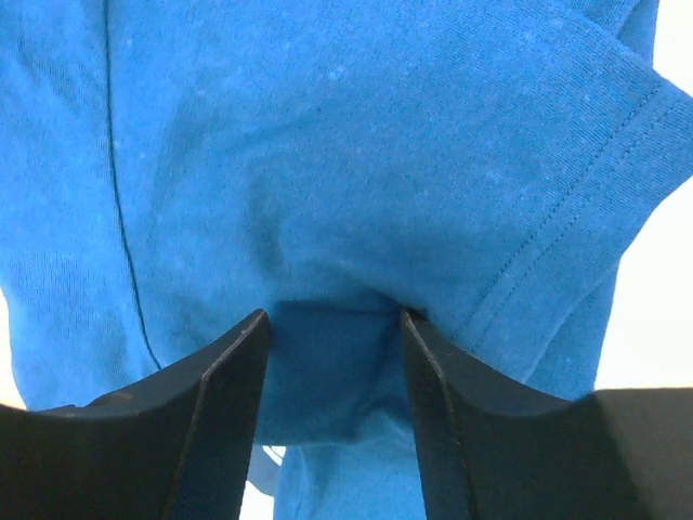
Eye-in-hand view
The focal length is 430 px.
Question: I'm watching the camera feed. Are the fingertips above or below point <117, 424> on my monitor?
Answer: above

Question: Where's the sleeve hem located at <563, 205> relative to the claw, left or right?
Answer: right

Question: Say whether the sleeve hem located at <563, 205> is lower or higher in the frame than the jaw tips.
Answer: higher

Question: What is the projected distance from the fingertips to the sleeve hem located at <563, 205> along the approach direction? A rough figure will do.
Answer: about 1cm

